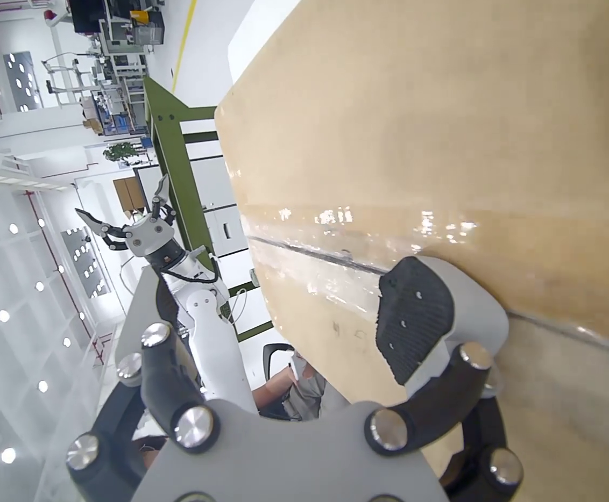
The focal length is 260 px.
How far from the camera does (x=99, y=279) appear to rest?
568.7 cm

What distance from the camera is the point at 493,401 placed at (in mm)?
76

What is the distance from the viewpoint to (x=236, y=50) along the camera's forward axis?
0.494m

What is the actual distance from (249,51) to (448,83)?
1.744 feet

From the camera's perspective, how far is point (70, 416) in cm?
437.9

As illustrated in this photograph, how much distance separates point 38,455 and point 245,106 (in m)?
6.269

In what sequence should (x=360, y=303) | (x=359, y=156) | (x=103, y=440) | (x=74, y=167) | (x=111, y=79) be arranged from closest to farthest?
(x=103, y=440)
(x=359, y=156)
(x=360, y=303)
(x=111, y=79)
(x=74, y=167)

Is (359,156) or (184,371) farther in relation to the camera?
(359,156)

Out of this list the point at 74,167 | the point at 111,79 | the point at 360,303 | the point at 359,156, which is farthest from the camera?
the point at 74,167

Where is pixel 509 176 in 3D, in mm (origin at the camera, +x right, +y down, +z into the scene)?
(52, -19, 62)

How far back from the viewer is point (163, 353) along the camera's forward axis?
0.074m

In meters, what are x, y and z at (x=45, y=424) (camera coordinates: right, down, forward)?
(-4.450, 2.998, 3.873)

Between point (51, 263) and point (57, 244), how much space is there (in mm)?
445

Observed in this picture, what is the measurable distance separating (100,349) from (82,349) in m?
0.411

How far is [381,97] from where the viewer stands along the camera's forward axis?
0.086 meters

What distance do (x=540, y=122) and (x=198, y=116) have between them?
716mm

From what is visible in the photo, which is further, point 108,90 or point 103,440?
point 108,90

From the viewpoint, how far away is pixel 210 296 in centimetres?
44.8

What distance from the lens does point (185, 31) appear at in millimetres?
2604

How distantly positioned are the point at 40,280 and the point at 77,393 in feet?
8.301

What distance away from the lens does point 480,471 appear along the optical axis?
0.057m

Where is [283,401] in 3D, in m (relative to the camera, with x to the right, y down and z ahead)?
(-0.080, 0.534, 0.889)
